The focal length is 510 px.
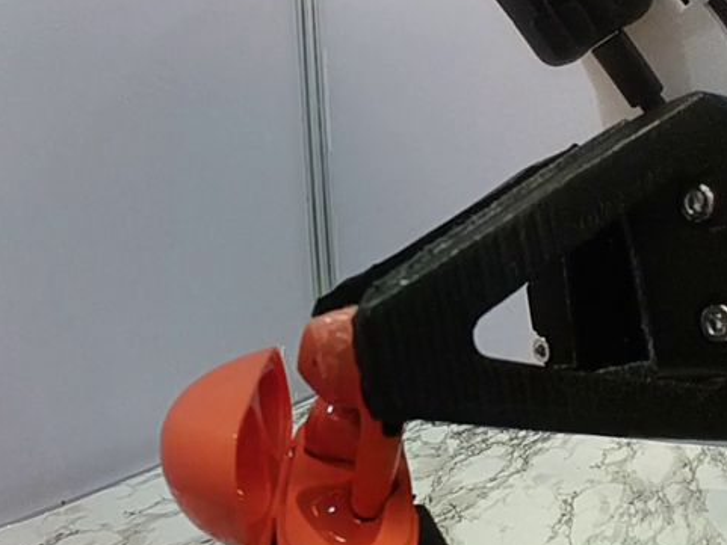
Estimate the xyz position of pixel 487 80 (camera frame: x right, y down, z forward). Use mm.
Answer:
(191, -291, 726)

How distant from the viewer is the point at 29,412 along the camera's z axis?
0.513 meters

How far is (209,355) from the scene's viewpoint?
2.460 ft

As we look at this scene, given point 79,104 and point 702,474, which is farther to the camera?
point 79,104

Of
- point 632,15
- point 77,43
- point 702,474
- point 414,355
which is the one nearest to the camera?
point 414,355

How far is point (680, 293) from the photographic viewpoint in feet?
0.262

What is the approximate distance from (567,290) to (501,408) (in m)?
0.047

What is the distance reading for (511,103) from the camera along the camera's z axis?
0.710 m

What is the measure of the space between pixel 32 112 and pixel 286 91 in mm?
466

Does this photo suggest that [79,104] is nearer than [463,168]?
Yes

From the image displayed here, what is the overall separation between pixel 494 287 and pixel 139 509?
1.967 feet

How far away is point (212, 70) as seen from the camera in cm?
73.3

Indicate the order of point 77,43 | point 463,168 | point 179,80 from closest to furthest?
point 77,43 < point 179,80 < point 463,168

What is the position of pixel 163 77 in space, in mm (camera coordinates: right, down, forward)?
(-287, -281, 661)

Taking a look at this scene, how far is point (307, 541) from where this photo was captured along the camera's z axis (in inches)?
2.55

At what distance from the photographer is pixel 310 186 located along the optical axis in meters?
0.928

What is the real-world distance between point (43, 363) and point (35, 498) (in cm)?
17.9

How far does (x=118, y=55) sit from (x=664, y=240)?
709 mm

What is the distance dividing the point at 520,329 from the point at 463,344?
72.4cm

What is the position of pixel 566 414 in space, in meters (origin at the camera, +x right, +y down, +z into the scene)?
(0.030, 0.021, 0.070)

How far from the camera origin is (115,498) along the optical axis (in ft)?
1.771

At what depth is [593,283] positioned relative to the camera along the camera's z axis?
4.14 inches

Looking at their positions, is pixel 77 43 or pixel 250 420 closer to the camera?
pixel 250 420
